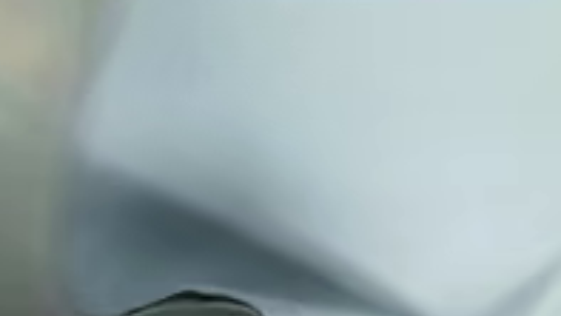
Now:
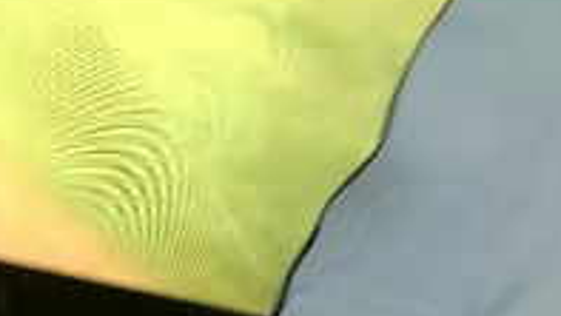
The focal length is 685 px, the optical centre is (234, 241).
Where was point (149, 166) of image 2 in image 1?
out of view
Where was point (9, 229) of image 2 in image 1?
out of view
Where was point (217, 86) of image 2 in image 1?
out of view
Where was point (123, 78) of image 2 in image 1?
out of view
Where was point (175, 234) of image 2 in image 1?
out of view
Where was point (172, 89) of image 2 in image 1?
out of view
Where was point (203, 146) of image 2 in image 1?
out of view
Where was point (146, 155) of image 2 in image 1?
out of view
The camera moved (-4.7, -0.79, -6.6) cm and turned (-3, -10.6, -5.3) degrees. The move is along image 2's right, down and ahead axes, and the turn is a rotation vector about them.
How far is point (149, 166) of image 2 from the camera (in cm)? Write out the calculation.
Same point in image 1: out of view, so can't triangulate
Depth by eye ≈ 24.0 cm
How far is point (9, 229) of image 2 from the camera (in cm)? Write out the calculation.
Same point in image 1: out of view, so can't triangulate
Depth by eye ≈ 23.5 cm
